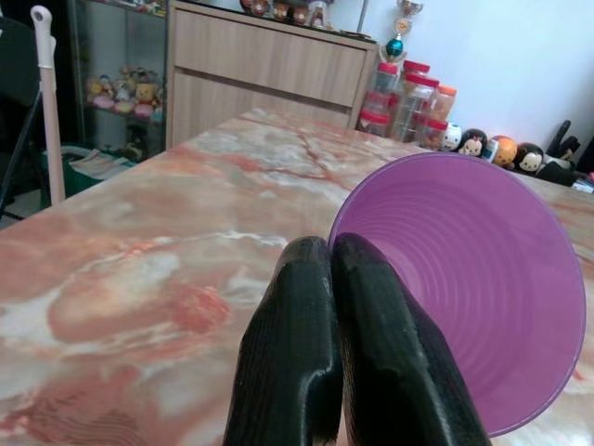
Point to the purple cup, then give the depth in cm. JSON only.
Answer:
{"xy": [473, 287], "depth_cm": 13.8}

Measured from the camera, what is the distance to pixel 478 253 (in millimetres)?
136

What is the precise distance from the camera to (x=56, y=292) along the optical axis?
0.767ft

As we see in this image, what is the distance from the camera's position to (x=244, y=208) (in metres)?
0.383

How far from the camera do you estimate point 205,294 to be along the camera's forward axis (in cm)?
26.0

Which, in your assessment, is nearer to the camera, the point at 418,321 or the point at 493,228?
the point at 418,321

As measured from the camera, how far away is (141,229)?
31.2cm

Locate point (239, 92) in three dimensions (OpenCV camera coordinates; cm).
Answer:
(-17.4, -38.0, 110.8)

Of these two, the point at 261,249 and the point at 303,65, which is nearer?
the point at 261,249

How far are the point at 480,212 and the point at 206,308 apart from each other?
0.596 feet

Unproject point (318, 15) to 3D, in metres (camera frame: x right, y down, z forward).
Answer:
(0.066, -0.665, 1.206)

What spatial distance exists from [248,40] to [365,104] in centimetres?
46.0

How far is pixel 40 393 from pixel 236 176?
31.1cm

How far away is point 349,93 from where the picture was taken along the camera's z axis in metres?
1.039

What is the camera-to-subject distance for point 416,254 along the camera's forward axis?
154mm

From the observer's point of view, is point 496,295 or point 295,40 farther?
point 295,40

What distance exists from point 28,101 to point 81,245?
0.837 metres

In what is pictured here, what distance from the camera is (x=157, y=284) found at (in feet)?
0.846
